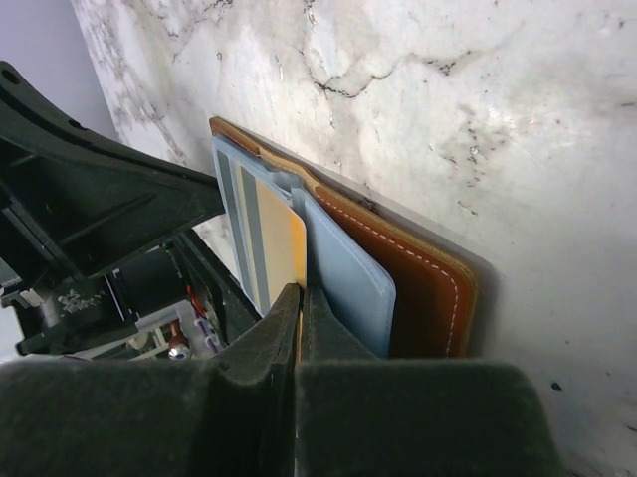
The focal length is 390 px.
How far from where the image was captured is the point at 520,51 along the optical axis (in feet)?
0.210

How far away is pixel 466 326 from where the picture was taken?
91 millimetres

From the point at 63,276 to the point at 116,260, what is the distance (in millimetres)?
26

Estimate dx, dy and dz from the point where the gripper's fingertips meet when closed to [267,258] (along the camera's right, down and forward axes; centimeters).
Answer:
(-1.8, -1.2, 2.4)

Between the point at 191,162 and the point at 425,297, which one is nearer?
the point at 425,297

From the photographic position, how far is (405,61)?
8.4 cm

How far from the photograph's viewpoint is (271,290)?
184 millimetres

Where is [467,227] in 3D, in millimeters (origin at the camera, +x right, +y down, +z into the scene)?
(33, -3, 87)

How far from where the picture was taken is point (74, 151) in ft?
0.572

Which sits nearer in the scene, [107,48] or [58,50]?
[107,48]

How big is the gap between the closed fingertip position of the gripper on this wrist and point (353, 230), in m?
0.048

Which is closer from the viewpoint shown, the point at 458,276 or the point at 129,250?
the point at 458,276

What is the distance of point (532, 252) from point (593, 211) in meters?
0.015

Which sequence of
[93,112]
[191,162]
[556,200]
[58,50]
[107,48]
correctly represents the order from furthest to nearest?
[93,112]
[58,50]
[107,48]
[191,162]
[556,200]

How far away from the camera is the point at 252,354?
0.080 meters

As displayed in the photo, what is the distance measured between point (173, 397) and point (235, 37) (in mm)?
146

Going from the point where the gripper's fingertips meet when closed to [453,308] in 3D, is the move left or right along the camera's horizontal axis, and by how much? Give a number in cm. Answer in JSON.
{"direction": "right", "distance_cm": 3.6}

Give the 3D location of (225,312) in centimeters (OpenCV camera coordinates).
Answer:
(-8.7, 6.5, 35.6)

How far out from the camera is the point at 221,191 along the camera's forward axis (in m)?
0.192

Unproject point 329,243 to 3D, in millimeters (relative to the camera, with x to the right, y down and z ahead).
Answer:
(3, 1, 116)

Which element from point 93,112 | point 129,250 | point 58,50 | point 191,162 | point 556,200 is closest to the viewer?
point 556,200

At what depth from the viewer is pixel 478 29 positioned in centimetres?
6.8

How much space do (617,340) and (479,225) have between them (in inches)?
1.26

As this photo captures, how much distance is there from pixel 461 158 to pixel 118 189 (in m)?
0.165

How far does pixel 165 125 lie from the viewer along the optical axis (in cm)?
28.8

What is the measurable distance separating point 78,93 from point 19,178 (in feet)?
1.507

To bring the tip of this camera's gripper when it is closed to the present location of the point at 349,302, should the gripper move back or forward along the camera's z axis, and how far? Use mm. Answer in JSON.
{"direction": "back", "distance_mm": 34}
